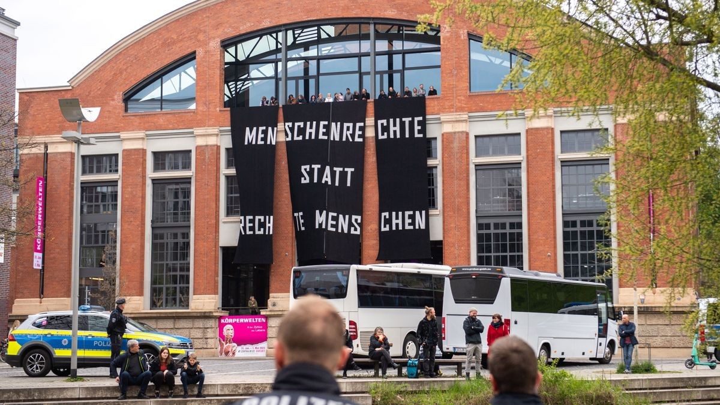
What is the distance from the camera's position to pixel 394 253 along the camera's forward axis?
3991 cm

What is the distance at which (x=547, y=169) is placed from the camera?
39.8 metres

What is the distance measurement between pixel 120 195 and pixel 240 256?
286 inches

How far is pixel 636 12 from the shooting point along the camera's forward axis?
14.4 metres

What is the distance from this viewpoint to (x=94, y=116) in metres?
23.0

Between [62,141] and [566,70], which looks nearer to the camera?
[566,70]

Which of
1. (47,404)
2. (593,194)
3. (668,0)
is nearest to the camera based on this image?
(668,0)

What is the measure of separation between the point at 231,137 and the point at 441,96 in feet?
33.6

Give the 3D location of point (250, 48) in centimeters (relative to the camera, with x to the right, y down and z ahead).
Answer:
(-542, -763, 4438)

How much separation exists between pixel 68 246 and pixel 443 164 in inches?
739

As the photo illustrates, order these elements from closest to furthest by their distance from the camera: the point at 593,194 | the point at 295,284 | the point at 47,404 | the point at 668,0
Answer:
1. the point at 668,0
2. the point at 47,404
3. the point at 295,284
4. the point at 593,194

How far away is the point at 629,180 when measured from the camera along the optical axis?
15766mm

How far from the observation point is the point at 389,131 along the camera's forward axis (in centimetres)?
4084

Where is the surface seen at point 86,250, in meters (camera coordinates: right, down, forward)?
(-13.51, 2.37, 44.34)

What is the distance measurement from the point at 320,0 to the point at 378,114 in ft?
21.6

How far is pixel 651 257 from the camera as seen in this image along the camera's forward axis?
1502 cm

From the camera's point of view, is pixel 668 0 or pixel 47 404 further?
pixel 47 404

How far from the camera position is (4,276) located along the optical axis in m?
45.1

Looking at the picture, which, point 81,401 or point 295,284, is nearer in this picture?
point 81,401

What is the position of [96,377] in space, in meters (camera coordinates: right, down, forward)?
(-6.42, 4.28, 21.89)

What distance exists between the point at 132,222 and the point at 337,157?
10675 mm

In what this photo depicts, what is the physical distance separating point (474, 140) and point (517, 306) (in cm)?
1520

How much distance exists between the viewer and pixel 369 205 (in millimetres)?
41281
